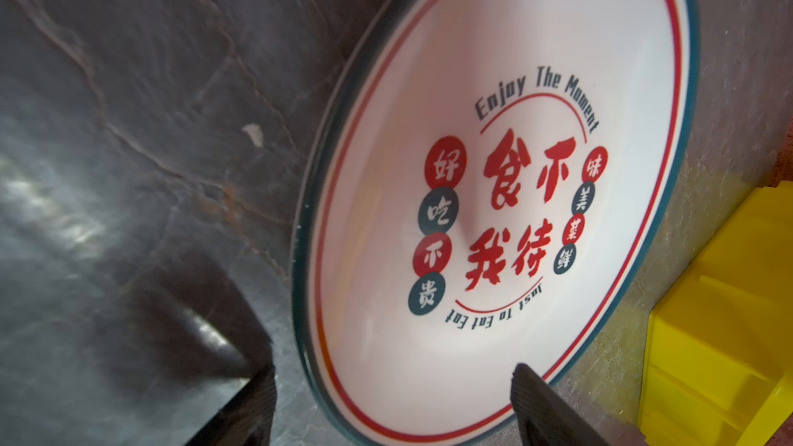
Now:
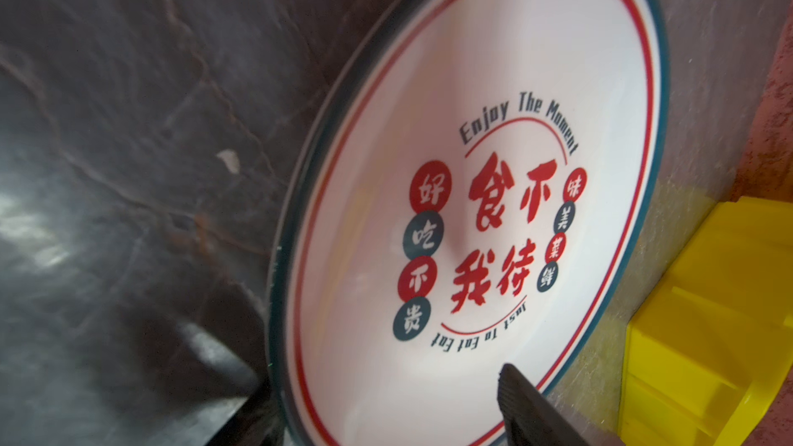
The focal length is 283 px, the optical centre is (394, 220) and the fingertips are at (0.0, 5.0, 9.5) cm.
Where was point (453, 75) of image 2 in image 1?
[468, 48]
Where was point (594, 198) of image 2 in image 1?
[615, 179]
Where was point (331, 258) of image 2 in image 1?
[349, 228]
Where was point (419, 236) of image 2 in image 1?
[434, 212]
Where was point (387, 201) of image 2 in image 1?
[402, 175]
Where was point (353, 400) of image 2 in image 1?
[370, 369]
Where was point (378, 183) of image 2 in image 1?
[392, 157]
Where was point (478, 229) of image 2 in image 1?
[493, 207]
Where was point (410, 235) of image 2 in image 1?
[425, 211]
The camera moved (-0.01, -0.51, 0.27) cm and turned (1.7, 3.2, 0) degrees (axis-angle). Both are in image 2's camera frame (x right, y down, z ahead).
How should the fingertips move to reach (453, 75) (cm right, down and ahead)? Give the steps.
Match in image 1: (468, 48)
Lens distortion: small, but non-square pixels can throw off triangulation
Depth by eye ≈ 8.6 cm
Right of the camera ≈ 1.8 cm
Down from the camera ≈ -4.1 cm
From the fingertips = (right, down, depth) - fingertips = (1.8, -4.1, 8.6) - (0.0, 5.0, 9.5) = (1.8, -9.1, -0.9) cm
Would closing now pinch that exact spot? no
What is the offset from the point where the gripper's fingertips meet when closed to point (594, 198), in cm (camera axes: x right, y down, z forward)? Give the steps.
Match in image 1: (615, 179)
Lens distortion: small, but non-square pixels can throw off triangulation
Depth by eye ≈ 15.8 cm
Right of the camera = (x - centre x) × depth / focal length = (594 - 394) × 15.8 / 283 = 11.2 cm
Down from the camera = (y - centre y) × depth / focal length = (198 - 220) × 15.8 / 283 = -1.2 cm
From the fingertips = (right, down, depth) - fingertips = (11.2, -1.2, 15.8) - (0.0, 5.0, 9.5) = (11.2, -6.2, 6.3) cm
Would closing now pinch that exact spot? no
